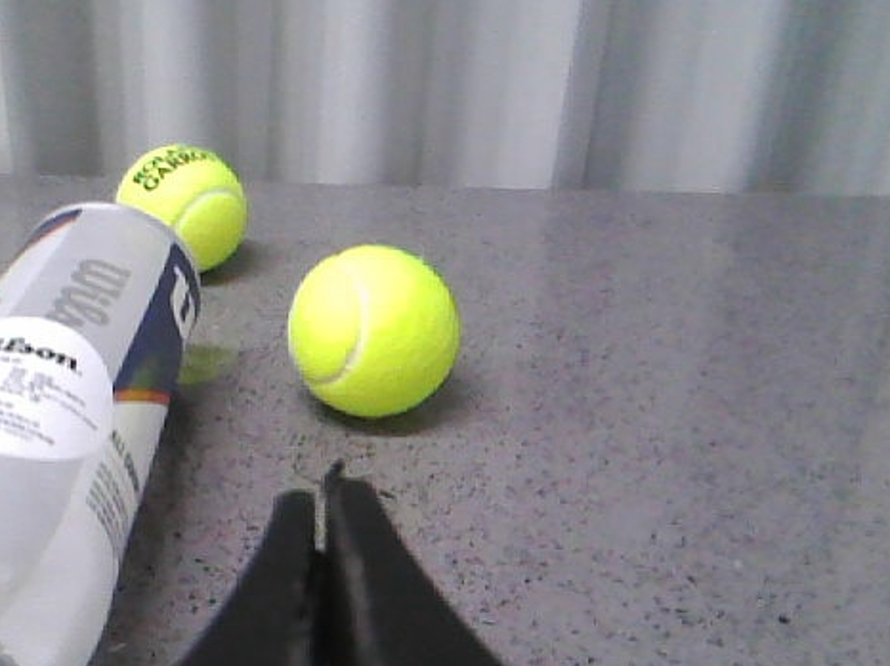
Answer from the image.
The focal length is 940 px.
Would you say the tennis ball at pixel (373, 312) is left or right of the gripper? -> right
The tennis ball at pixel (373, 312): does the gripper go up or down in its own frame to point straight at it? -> down
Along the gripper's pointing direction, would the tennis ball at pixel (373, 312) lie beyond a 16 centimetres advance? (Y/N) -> Y
